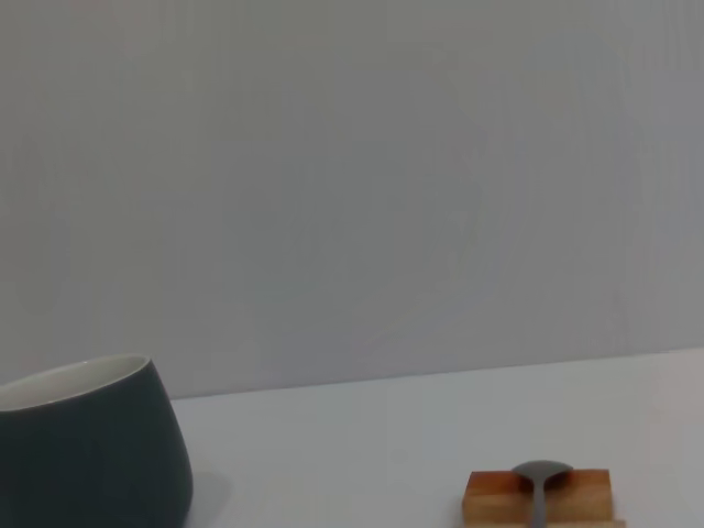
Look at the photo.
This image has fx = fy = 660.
### Report the depth value at the surface at (144,298).
21.5 inches

### Check: the surface at (319,381) nearer than 40 inches to camera?
Yes

### Guess how far the surface at (122,351) is from the lens.
22.3 inches

